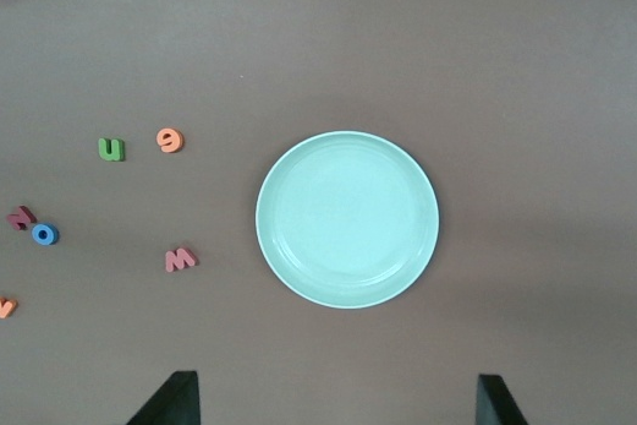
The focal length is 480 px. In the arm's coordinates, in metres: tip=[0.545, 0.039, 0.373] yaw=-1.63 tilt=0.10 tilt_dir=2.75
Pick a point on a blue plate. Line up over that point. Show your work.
Blue plate: at (347, 207)
Where the gripper would land: (371, 196)
Error right in the picture: about -0.026 m
Error up in the picture: about -0.012 m
Picture right, in the arm's axes = (cos(yaw), sin(yaw)) = (cos(-1.63), sin(-1.63)) = (-0.059, -0.998)
Picture up, in the arm's axes = (-sin(yaw), cos(yaw)) = (0.998, -0.059)
Move = error right * picture right + error up * picture up = -0.026 * (-0.059, -0.998) + (-0.012) * (0.998, -0.059) = (-0.010, 0.027) m
Target = tip + move = (0.545, 0.039) + (-0.010, 0.027) = (0.535, 0.066) m
Length of the move = sqrt((-0.010)^2 + 0.027^2) = 0.029 m
Lined up before moving (within 0.02 m)? 0.029 >= 0.02, so no
